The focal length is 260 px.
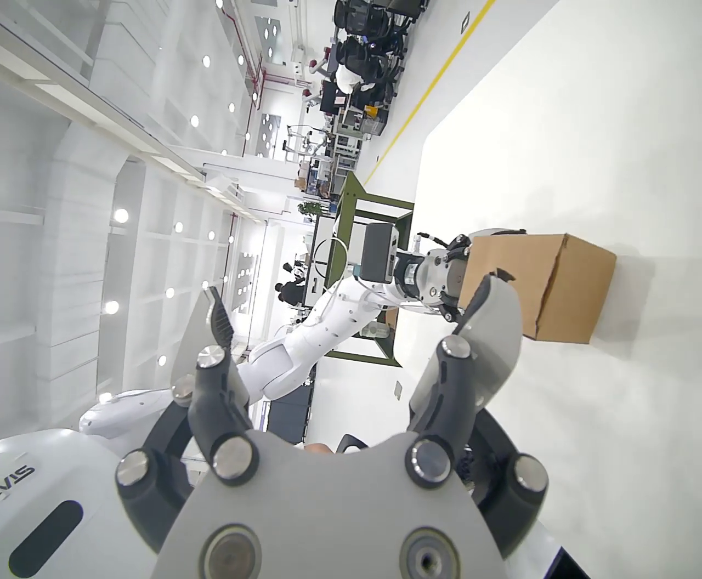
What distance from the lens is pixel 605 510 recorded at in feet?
0.59

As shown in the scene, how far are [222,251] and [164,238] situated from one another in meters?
1.79

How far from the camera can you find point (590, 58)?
237 millimetres

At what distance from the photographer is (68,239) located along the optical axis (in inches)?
122.72

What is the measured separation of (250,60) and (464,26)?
5376 millimetres

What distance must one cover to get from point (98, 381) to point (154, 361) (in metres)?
0.89

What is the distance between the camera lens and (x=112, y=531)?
8.26 inches

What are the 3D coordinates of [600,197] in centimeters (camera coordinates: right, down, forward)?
(24.3, -7.6, 22.7)

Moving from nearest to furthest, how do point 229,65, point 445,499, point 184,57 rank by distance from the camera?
point 445,499
point 184,57
point 229,65

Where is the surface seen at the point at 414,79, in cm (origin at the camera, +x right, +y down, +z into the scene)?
(73.6, -203.2, 258.1)

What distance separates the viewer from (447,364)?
7.7 cm

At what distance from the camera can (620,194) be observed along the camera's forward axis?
20.9cm

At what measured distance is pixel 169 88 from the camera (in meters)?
3.88

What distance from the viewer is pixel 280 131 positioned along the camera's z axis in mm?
5528

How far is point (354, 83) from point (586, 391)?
3.67 m

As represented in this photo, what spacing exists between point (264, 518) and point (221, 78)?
6893mm

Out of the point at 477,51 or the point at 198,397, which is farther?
the point at 477,51

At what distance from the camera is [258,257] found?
6.14 meters

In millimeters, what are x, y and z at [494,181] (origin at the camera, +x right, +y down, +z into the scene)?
(229, -146, 385)

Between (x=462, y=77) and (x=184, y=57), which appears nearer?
(x=462, y=77)

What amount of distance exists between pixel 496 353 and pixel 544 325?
16.2 centimetres

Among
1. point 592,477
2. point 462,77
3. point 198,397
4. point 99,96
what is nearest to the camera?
point 198,397

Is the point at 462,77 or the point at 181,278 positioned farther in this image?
the point at 181,278
